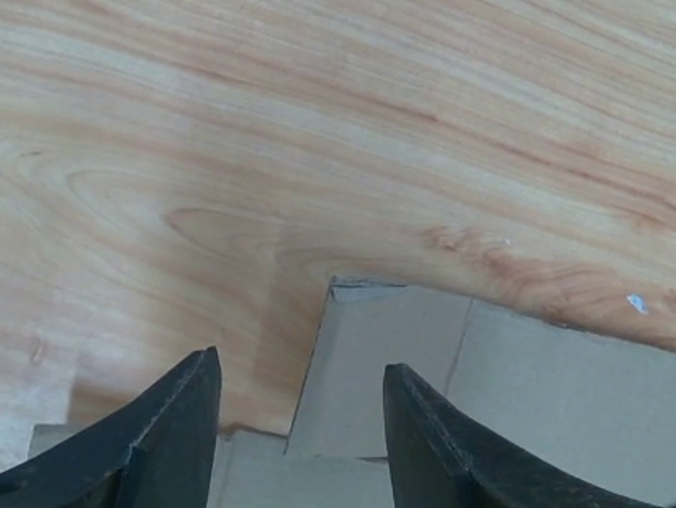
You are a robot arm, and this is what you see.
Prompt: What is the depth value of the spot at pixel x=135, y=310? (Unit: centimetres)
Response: The spot at pixel x=135, y=310 sits about 19.5 cm away.

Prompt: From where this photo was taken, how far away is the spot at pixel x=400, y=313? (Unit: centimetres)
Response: Estimated at 21.4 cm.

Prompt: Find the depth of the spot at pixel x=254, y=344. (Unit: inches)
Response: Estimated at 8.0 in.

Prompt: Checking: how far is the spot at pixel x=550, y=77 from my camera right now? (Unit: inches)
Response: The depth is 9.0 in.

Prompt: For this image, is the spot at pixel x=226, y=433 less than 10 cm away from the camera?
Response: no

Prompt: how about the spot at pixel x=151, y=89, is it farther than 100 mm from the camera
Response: yes

